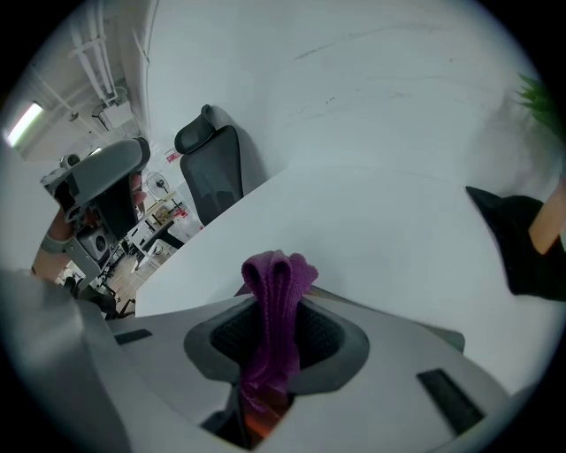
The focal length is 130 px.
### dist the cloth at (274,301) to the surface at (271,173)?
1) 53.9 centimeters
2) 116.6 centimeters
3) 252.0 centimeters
1

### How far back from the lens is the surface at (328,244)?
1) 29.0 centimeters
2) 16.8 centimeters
2

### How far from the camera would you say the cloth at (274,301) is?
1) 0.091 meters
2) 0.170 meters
1

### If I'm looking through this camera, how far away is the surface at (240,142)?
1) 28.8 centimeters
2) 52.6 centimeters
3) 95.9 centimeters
2

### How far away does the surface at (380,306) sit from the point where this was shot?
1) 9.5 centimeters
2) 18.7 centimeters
1

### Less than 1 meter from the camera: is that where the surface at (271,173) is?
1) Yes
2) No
1

